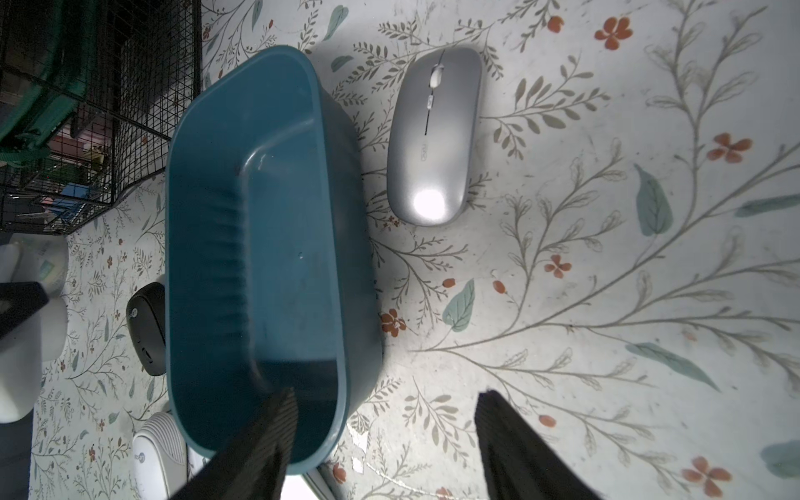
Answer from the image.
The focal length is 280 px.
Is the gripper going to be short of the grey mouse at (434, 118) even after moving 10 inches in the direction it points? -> no
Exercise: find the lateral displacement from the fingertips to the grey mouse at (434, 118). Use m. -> right: 0.028 metres
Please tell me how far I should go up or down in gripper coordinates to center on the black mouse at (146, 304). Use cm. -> down: 10.5 centimetres
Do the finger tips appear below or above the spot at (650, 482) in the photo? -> above
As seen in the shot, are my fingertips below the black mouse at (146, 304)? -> yes
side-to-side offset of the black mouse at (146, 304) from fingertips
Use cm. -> left: 26.8 centimetres
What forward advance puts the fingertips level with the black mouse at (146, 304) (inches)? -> 7.2 inches
